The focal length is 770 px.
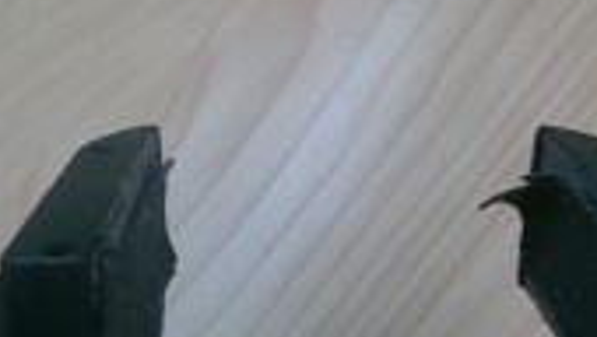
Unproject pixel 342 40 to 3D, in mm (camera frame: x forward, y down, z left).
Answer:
(187, -31, -11)

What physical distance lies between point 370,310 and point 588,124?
0.222 ft

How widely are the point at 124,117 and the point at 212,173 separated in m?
0.026

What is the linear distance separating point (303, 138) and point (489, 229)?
4.5 cm

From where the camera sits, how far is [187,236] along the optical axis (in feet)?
0.523

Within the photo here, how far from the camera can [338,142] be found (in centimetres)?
17.1

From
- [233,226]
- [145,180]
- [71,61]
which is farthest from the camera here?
[71,61]

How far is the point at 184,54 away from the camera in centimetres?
18.6

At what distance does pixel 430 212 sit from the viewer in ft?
0.529

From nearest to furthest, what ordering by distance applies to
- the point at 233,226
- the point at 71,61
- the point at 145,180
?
the point at 145,180 < the point at 233,226 < the point at 71,61

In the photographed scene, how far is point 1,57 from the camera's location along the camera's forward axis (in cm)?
18.7

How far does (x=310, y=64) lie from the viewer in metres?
0.183

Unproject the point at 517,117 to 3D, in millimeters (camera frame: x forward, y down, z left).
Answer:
(174, -11, -50)

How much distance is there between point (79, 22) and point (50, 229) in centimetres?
12.3

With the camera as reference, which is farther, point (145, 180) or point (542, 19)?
point (542, 19)

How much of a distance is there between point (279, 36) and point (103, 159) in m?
0.097

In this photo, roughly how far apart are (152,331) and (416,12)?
4.79 inches

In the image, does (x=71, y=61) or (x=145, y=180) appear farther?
(x=71, y=61)

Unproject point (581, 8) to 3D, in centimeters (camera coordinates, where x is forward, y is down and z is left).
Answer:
(19.1, -4.0, -7.0)

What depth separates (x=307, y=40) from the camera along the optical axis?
0.615 ft

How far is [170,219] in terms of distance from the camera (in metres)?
0.162

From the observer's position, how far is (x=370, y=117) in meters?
0.175
